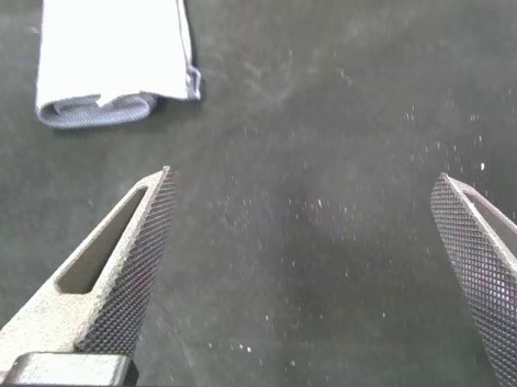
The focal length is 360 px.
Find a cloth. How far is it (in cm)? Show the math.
Pixel: (116, 59)
Endpoints: (40, 64), (191, 64)
Size in the image = 191 − 40 = 151 px
Actual size ≈ 9.5 cm
Distance from the camera = focal length × actual size / size in the image = 360 × 9.5 / 151 = 22.6 cm
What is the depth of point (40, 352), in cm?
6.6
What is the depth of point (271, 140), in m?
0.22
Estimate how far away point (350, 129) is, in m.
0.23
